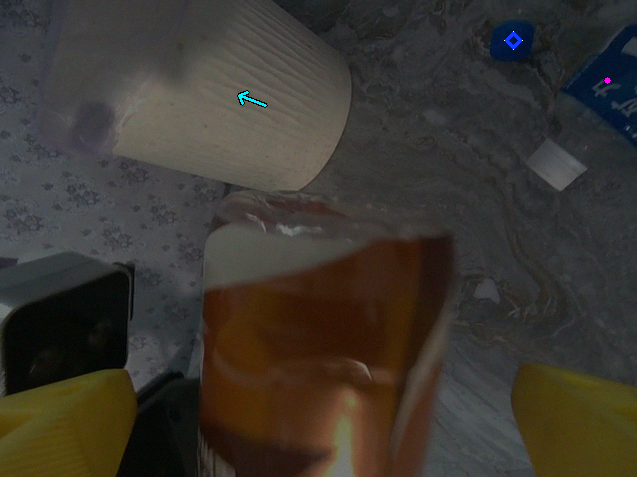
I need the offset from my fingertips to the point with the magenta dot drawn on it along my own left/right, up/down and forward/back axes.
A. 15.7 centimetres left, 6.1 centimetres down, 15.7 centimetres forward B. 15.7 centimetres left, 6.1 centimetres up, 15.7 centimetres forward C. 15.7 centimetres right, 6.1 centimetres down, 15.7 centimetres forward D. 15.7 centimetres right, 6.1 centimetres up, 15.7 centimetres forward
D

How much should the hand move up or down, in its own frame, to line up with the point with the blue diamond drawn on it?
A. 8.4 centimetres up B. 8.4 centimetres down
A

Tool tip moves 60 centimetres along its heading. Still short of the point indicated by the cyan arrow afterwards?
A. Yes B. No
B

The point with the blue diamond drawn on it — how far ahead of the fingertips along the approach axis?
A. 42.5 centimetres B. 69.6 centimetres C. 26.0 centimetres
C

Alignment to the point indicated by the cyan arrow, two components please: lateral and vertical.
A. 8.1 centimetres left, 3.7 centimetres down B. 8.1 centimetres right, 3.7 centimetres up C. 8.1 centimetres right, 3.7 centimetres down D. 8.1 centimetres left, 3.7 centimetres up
D

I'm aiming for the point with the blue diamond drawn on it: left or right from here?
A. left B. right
B

